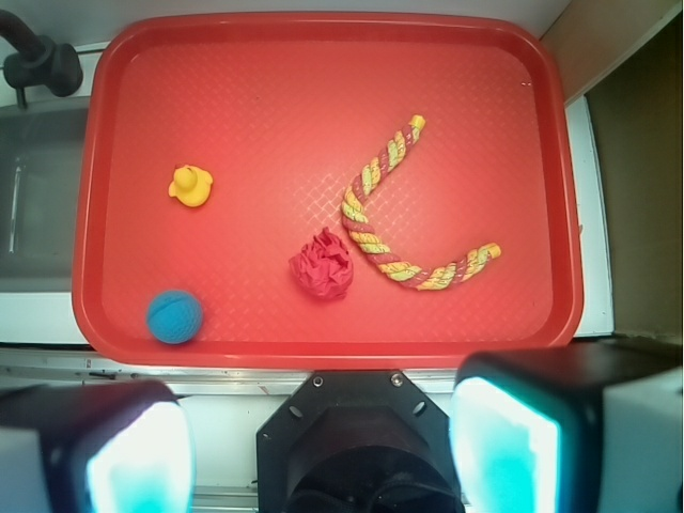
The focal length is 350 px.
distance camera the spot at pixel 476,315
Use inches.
11.2 inches
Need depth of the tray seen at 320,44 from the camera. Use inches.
11.9 inches
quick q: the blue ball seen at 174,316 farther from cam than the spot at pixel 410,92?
no
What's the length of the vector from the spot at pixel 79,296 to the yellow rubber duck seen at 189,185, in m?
0.124 meters
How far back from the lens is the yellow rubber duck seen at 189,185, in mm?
273 millimeters
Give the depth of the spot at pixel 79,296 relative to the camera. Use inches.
10.6 inches
